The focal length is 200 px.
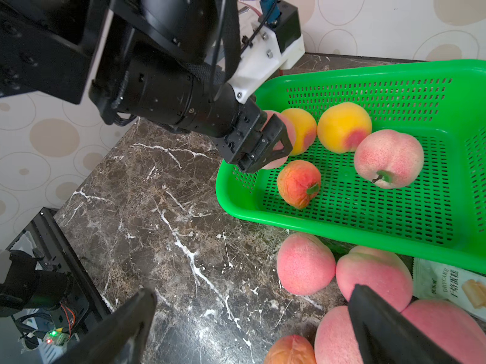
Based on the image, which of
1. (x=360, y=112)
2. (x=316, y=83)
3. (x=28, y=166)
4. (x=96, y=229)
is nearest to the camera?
(x=360, y=112)

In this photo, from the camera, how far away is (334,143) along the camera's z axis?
32.4cm

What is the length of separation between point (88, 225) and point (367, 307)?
63.9cm

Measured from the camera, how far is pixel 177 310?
0.36m

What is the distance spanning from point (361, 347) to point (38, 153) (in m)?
0.81

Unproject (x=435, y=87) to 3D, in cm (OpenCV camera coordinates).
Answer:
(28.6, -13.1, 28.4)

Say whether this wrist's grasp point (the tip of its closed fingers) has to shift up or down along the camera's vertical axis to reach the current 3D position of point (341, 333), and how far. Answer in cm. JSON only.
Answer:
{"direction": "down", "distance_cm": 9.3}

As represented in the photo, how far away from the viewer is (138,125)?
2.193 ft

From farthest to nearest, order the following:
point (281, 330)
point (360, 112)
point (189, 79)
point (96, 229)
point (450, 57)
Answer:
point (96, 229) → point (450, 57) → point (360, 112) → point (281, 330) → point (189, 79)

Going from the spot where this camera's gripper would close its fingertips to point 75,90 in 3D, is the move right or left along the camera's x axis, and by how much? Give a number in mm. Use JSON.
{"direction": "left", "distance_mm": 109}

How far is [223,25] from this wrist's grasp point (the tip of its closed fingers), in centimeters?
15.1

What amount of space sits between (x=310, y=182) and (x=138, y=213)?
0.40 m

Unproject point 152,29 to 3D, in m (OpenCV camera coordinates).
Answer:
(-0.056, -0.088, 0.129)

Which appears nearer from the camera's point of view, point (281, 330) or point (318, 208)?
point (281, 330)

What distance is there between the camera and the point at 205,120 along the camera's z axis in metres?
0.20

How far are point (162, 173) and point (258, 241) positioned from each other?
0.31 metres

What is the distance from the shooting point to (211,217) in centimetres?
41.5

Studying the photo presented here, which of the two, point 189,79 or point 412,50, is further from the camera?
point 412,50

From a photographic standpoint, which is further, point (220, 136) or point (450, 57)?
point (450, 57)

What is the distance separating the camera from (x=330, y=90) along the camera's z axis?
13.76 inches

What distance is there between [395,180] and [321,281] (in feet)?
0.52

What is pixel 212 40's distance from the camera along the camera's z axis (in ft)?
0.46

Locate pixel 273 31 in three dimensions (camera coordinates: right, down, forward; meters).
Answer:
(0.029, -0.129, 0.185)

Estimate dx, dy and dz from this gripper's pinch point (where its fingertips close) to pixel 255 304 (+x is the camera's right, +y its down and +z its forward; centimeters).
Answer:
(1.3, 12.5, 21.9)

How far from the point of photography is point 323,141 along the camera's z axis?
34.1 centimetres

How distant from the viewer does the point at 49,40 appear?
0.11 m

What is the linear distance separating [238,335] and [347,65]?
1.825 feet
